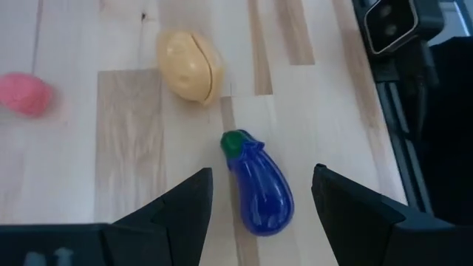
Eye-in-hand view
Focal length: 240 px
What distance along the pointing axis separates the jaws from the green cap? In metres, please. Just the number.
0.057
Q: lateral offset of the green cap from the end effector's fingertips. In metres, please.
left: 0.015
